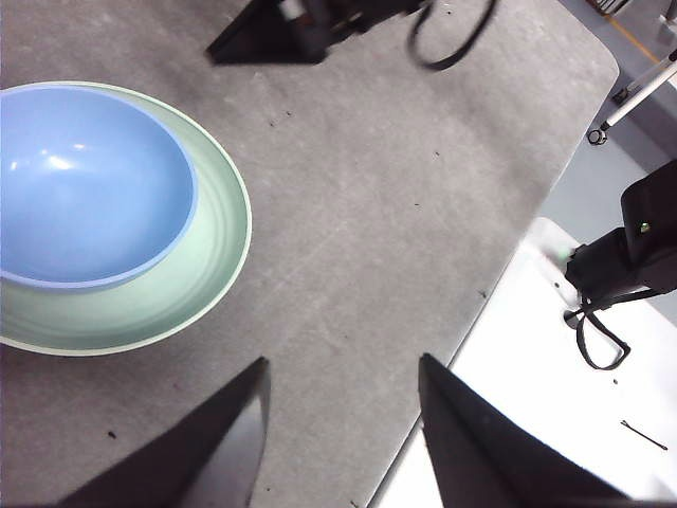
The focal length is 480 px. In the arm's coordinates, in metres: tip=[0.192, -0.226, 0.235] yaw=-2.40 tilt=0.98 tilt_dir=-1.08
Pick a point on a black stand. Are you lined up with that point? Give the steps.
Black stand: at (624, 260)
Where the gripper would land if lowered straight down: (223, 484)
Offset right in the image ≈ 0.327 m
Offset up in the image ≈ 0.193 m
Image right, in the arm's axes = (cos(yaw), sin(yaw)) = (cos(-2.40), sin(-2.40)) = (-0.737, -0.675)
Image up, in the arm's axes = (-sin(yaw), cos(yaw)) = (0.675, -0.737)
Move = offset right × image right + offset up × image up = 0.327 × (-0.737, -0.675) + 0.193 × (0.675, -0.737) = (-0.111, -0.363) m
New position = tip + move = (0.192, -0.226) + (-0.111, -0.363) = (0.081, -0.589) m
Length of the move = √((-0.111)² + (-0.363)²) = 0.380 m
Lined up (within 0.02 m)? 0.380 ≥ 0.02, so no
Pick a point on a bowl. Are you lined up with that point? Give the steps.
Bowl: at (89, 180)
Where the gripper would land if lowered straight down: (223, 484)
Offset right in the image ≈ -0.116 m
Offset up in the image ≈ 0.170 m
Image right, in the arm's axes = (cos(yaw), sin(yaw)) = (cos(-2.40), sin(-2.40)) = (-0.737, -0.675)
Image up, in the arm's axes = (-sin(yaw), cos(yaw)) = (0.675, -0.737)
Move = offset right × image right + offset up × image up = -0.116 × (-0.737, -0.675) + 0.170 × (0.675, -0.737) = (0.200, -0.047) m
New position = tip + move = (0.192, -0.226) + (0.200, -0.047) = (0.392, -0.273) m
Length of the move = √(0.200² + (-0.047)²) = 0.205 m
Lined up (within 0.02 m)? 0.205 ≥ 0.02, so no
